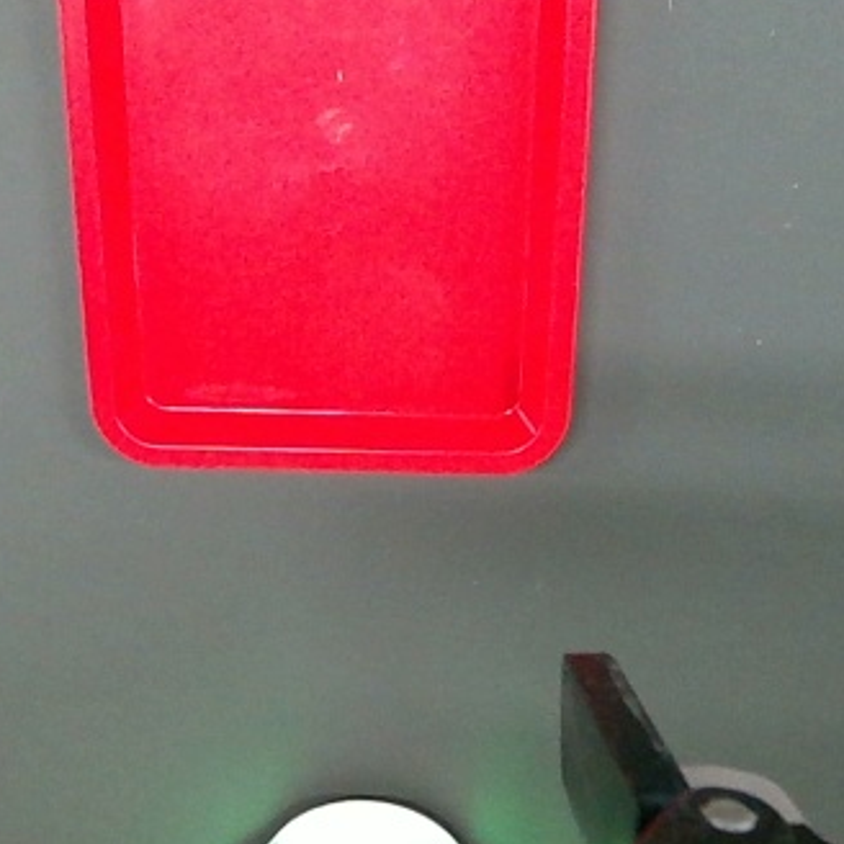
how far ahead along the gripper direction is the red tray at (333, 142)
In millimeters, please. 382 millimeters more.
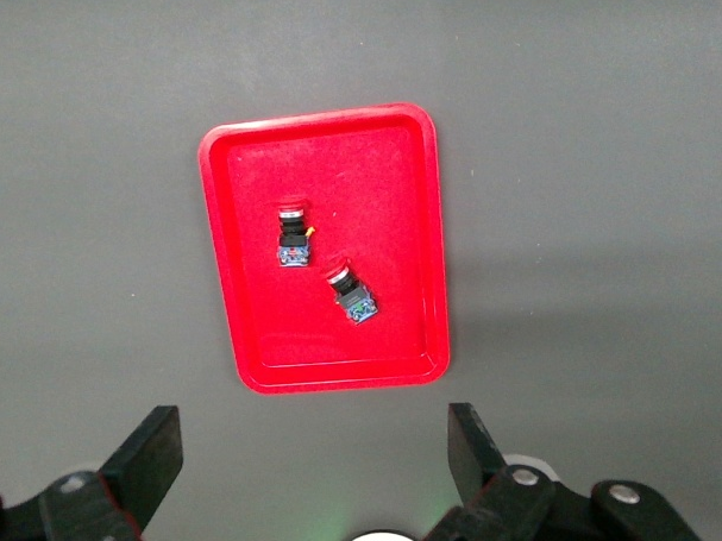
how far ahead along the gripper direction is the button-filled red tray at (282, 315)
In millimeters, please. 422 millimeters more.
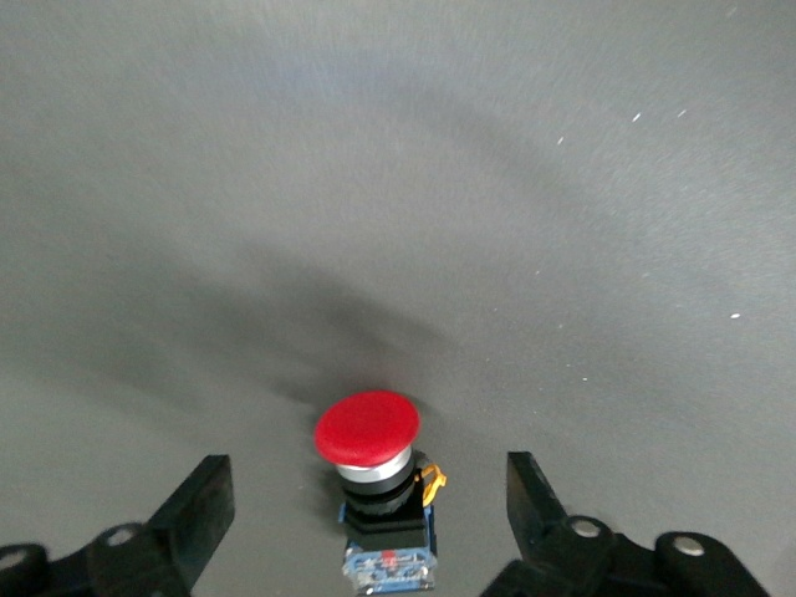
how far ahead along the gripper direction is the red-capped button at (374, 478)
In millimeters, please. 6 millimeters more.
